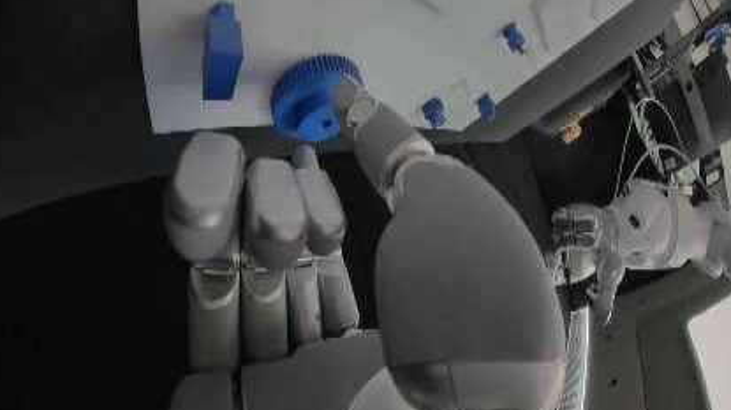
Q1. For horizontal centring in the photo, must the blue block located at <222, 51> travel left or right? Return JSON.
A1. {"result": "right"}

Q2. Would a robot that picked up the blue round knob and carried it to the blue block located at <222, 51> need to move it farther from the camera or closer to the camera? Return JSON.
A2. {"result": "closer"}

